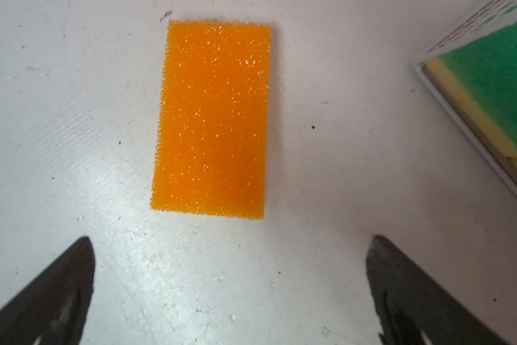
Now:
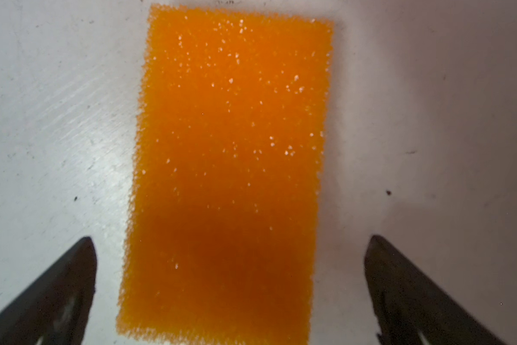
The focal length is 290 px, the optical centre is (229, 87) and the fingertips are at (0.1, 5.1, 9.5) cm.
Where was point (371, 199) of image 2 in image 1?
[303, 132]
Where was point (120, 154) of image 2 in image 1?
[149, 112]
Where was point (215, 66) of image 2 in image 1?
[206, 52]
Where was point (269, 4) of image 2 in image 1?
[237, 20]
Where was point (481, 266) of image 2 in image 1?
[370, 169]
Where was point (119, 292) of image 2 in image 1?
[152, 185]
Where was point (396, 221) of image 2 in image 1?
[318, 145]
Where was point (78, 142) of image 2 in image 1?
[121, 107]
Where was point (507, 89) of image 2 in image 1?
[378, 63]
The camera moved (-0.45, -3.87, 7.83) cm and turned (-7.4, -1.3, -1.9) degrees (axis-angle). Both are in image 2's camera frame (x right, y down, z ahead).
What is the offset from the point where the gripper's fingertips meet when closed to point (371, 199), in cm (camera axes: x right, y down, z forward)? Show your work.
In image 1: (303, 132)
Lens distortion: small
With the camera's turn undone = (303, 132) rotated by (7.4, 1.3, 1.9) degrees = (308, 97)
Parallax in y = 97 - 199 = -102 px
Pixels from centre = 97 - 87 = 10 px
Depth = (focal length × move down - pixels from centre × move ahead) / parallax = (290 × (-3.87) - 10 × 7.83) / (-102) = (-1122.3 - 78.3) / (-102) = -1200.6 / (-102) = 11.8 cm
Right of the camera ≈ 5.8 cm
Down from the camera ≈ 4.3 cm
From the fingertips = (right, down, depth) - fingertips = (5.8, 4.3, 11.8) - (0.1, 5.1, 9.5) = (5.7, -0.8, 2.3) cm
If I closed now, would that point be between the fingertips? no
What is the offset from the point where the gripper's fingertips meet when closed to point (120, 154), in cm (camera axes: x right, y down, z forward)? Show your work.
In image 1: (149, 112)
Lens distortion: small
With the camera's turn undone = (149, 112) rotated by (7.4, 1.3, 1.9) degrees = (156, 72)
Parallax in y = 72 - 154 = -82 px
Pixels from centre = 72 - 87 = -15 px
Depth = (focal length × move down - pixels from centre × move ahead) / parallax = (290 × (-3.87) - (-15) × 7.83) / (-82) = (-1122.3 - (-117.45)) / (-82) = -1004.85 / (-82) = 12.3 cm
Right of the camera ≈ -4.6 cm
Down from the camera ≈ 2.6 cm
From the fingertips = (right, down, depth) - fingertips = (-4.6, 2.6, 12.3) - (0.1, 5.1, 9.5) = (-4.7, -2.5, 2.8) cm
If I closed now, would that point be between the fingertips? no
